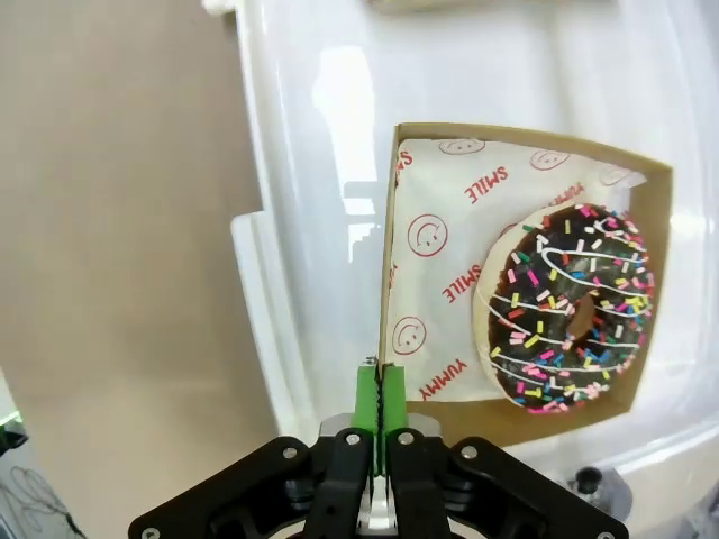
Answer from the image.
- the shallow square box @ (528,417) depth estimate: 18.1 cm
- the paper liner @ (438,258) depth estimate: 16.7 cm
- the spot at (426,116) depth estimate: 17.6 cm
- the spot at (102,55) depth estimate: 18.0 cm
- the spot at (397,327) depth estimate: 17.2 cm
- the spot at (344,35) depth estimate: 16.8 cm
